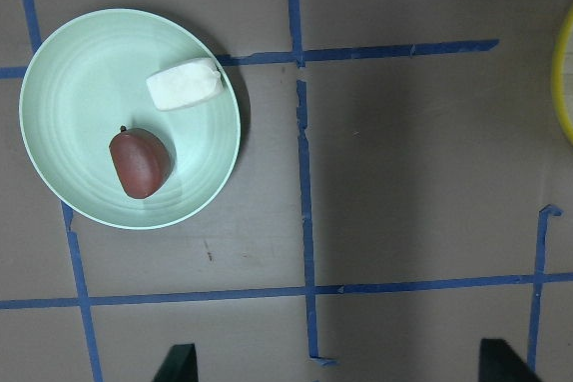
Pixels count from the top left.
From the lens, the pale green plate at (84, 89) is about 432 mm away.
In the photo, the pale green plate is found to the left of the gripper.
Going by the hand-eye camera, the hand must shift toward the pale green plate up.
